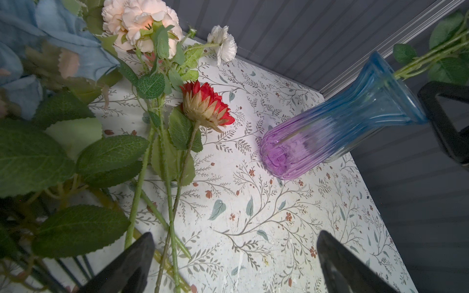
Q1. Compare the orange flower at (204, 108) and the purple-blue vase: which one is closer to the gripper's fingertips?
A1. The orange flower.

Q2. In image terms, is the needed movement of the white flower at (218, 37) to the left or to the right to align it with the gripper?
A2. Right.

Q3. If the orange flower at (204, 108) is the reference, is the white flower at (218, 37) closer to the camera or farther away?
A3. Farther.

